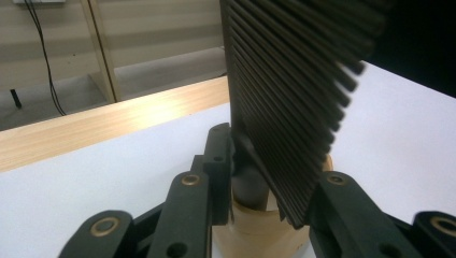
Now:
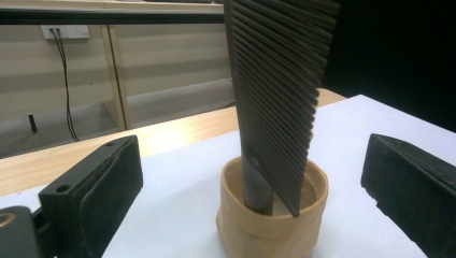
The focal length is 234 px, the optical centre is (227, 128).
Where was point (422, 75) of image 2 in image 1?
[426, 38]
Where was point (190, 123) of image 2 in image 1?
[177, 95]
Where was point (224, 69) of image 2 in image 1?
[216, 36]
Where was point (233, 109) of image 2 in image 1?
[225, 79]
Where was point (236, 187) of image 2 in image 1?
hidden
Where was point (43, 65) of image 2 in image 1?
[16, 33]
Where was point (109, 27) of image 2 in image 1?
out of view
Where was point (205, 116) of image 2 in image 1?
[194, 87]
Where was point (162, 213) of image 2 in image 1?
[144, 199]
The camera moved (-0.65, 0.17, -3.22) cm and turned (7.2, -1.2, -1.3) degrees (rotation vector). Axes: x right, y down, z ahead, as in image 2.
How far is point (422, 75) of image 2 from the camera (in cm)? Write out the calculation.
In image 1: (426, 38)
Lens distortion: small
With the camera's turn undone = (426, 38) rotated by (-7.2, 1.2, 1.3) degrees = (428, 73)
Disparity in x = 428 − 422 = 6 px, too small to triangulate
Estimated depth ≈ 84.5 cm
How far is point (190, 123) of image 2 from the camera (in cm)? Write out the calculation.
In image 1: (177, 95)
Lens distortion: small
With the camera's turn undone = (177, 95) rotated by (-7.2, 1.2, 1.3) degrees = (183, 124)
Disparity in x = 183 − 190 = -7 px, too small to triangulate
Estimated depth ≈ 39.6 cm
